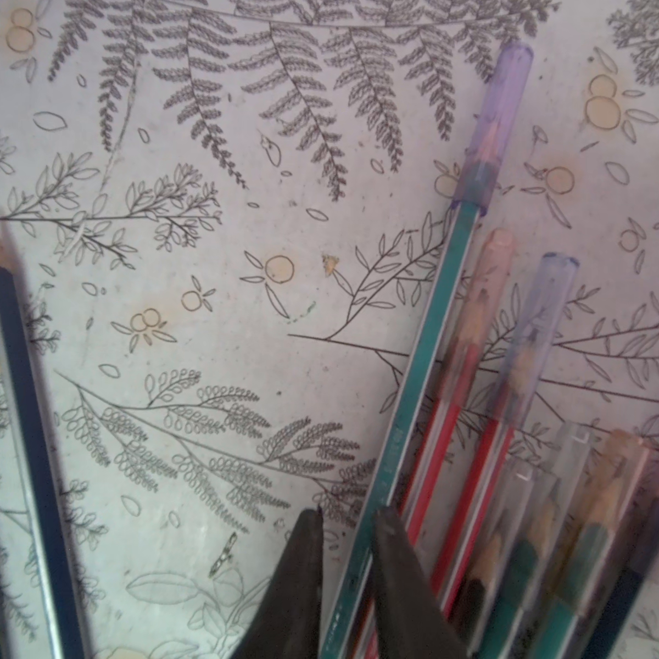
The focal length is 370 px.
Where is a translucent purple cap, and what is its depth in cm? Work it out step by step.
Location: (492, 131)
Endpoints: (470, 202), (521, 43)
Span in the image = sqrt((521 - 470)**2 + (202 - 43)**2) = 167 px
True span ~ 5.0 cm
Depth = focal length * true span / span in the image = 370 * 5.0 / 167 = 11.1 cm
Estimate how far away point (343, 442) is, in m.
0.108
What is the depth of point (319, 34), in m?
0.116
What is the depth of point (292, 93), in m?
0.115
